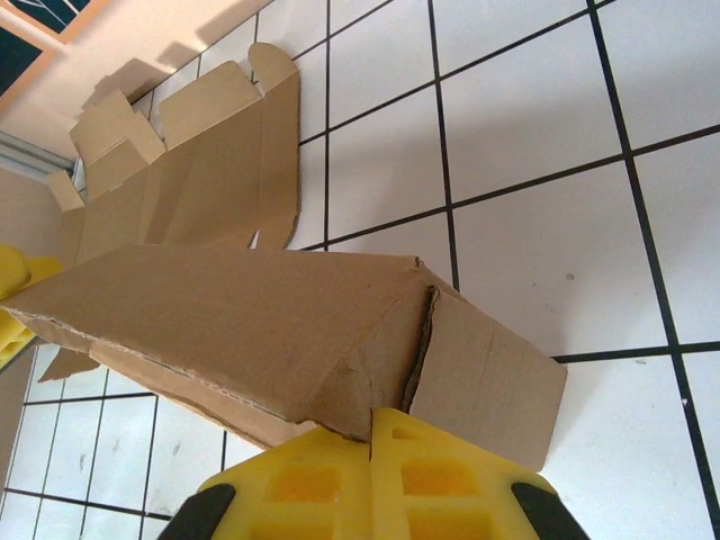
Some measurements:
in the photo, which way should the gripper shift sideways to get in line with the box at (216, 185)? left
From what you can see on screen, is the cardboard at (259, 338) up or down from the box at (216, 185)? down
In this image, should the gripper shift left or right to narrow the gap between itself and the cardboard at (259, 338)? left
